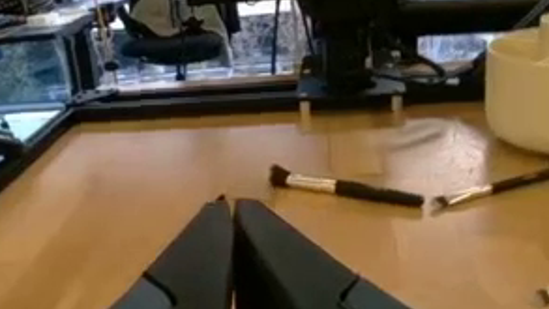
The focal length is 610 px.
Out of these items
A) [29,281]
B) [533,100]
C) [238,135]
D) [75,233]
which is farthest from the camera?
[238,135]

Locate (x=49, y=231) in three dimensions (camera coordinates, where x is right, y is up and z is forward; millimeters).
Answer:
(-202, -70, 526)

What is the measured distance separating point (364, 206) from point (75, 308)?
0.25 m

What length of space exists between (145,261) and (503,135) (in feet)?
1.17

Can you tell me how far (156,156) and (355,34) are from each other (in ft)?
0.90

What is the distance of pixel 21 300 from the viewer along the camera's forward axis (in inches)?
16.92

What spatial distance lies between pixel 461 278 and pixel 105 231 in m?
0.28

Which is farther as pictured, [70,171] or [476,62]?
[476,62]

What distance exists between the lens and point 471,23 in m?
0.97

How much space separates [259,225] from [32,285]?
0.41 m

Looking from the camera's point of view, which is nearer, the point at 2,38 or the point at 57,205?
the point at 57,205

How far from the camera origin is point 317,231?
1.635 ft

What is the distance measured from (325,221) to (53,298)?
22.2 centimetres

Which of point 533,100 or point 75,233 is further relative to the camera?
point 533,100

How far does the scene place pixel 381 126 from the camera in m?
0.70

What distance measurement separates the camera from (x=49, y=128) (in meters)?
0.74

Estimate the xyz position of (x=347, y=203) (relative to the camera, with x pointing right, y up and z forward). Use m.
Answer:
(0.060, -0.041, 0.540)

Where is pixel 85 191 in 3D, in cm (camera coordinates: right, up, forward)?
(-19.3, -3.9, 59.9)

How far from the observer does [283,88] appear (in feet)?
2.64

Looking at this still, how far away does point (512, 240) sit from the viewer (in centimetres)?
46.8

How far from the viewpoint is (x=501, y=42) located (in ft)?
2.02

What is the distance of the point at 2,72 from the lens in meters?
3.41

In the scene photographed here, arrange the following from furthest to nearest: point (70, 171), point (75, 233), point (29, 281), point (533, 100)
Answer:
1. point (70, 171)
2. point (533, 100)
3. point (75, 233)
4. point (29, 281)
